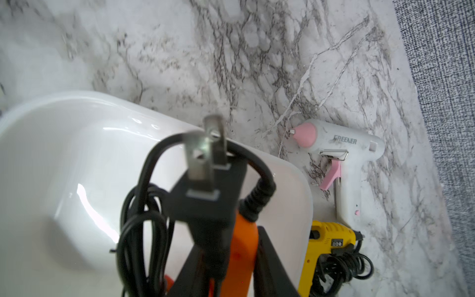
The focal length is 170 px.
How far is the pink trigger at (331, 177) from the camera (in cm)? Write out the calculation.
Real span ≈ 4.6 cm
Opposite edges: (325, 190), (340, 160)
Apparent span = √((340 − 325)² + (190 − 160)²) = 34 px
Depth = focal length × real span ÷ apparent span = 170 × 4.6 ÷ 34 = 23.0 cm
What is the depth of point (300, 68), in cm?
24.6
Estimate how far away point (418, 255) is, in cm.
35.8
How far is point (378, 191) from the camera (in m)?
0.311
